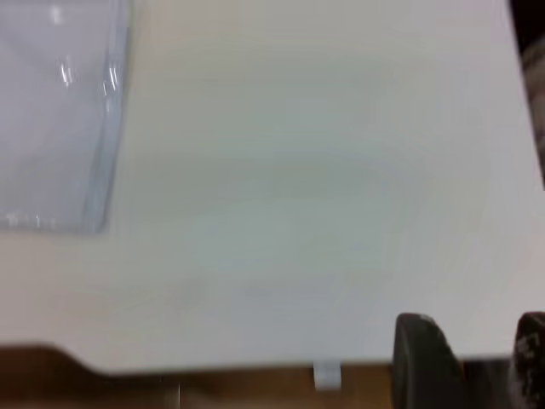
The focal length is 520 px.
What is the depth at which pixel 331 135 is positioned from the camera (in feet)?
1.59

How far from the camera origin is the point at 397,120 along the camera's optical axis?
0.49m

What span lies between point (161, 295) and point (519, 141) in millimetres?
353

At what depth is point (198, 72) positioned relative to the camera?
500 mm

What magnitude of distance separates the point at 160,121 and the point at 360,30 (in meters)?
0.22

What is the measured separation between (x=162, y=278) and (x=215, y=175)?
0.339 feet

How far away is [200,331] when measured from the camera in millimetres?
430

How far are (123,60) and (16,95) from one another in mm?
104

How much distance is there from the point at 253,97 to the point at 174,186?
11.4cm

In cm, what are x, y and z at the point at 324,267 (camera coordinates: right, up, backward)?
(4.8, -5.0, -44.7)

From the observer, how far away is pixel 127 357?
42.3 centimetres

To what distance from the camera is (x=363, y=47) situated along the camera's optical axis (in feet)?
1.67

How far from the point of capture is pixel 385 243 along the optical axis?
0.45m

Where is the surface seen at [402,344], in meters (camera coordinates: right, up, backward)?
(0.029, -0.030, -0.114)

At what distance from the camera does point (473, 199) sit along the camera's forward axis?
468 millimetres

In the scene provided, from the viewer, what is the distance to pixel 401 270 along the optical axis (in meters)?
0.45

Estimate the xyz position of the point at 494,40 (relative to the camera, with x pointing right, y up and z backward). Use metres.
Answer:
(0.223, 0.166, -0.515)

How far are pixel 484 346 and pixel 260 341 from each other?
18.4cm
